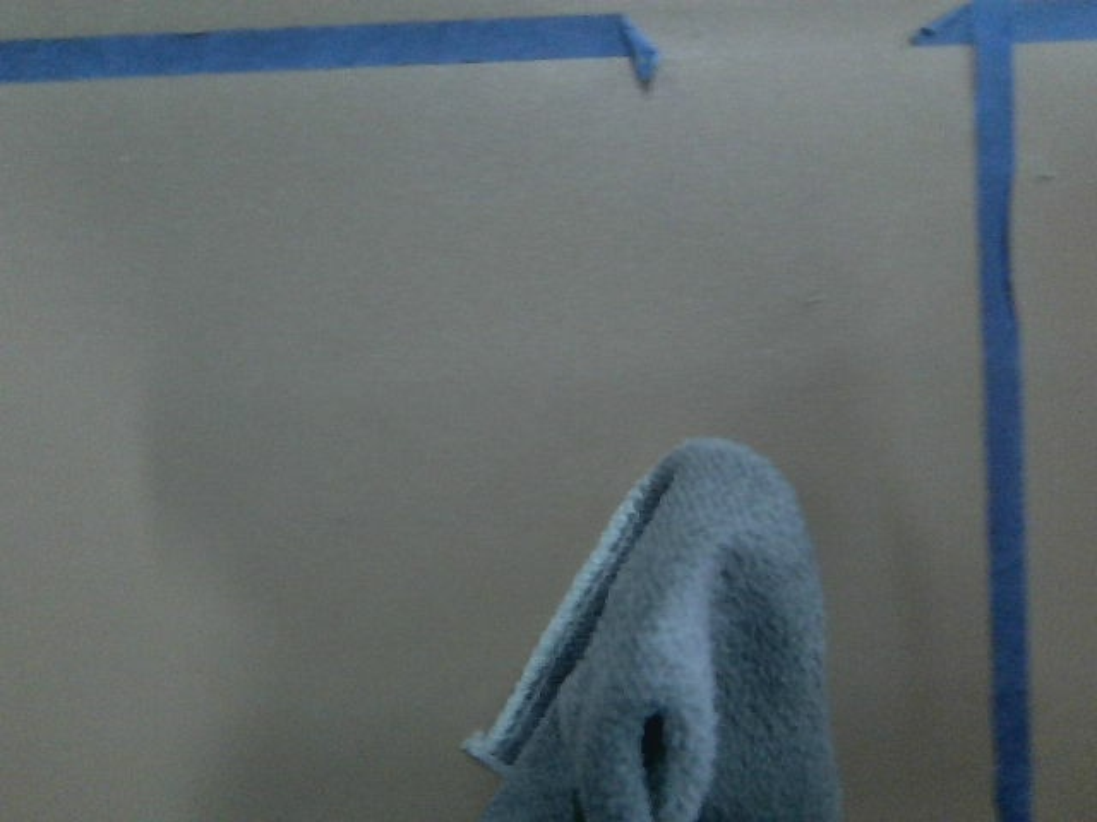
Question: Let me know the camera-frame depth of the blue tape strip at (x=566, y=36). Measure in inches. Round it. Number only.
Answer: 7

